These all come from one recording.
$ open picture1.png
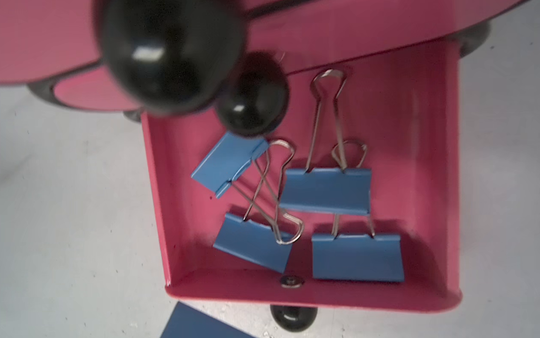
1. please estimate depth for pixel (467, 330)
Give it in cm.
Around 18.3 cm.
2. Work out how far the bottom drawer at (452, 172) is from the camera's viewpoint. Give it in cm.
Around 15.6 cm.
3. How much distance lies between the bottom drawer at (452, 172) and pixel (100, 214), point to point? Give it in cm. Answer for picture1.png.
Around 25.9 cm.
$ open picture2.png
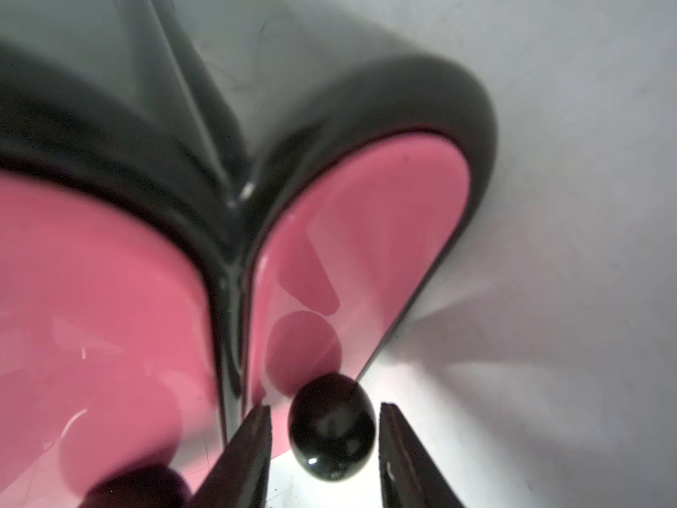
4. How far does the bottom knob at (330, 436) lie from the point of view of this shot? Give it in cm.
Around 8.7 cm.
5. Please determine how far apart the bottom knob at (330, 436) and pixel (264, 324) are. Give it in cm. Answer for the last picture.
Around 4.2 cm.
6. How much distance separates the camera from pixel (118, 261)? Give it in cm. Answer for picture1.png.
Around 23.6 cm.
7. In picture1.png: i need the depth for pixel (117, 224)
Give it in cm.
Around 23.5 cm.
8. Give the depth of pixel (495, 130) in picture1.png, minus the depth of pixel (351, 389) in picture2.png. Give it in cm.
8.4 cm.
